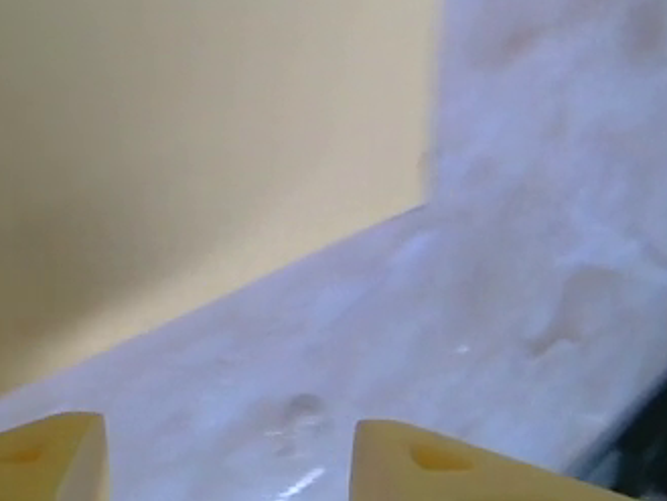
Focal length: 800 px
The distance between the lens and the point at x=513, y=118 is 175 millimeters.
The distance between the lens and the point at x=380, y=268 is 159 millimeters.
The distance between the lens and the point at x=25, y=337 is 102 millimeters.
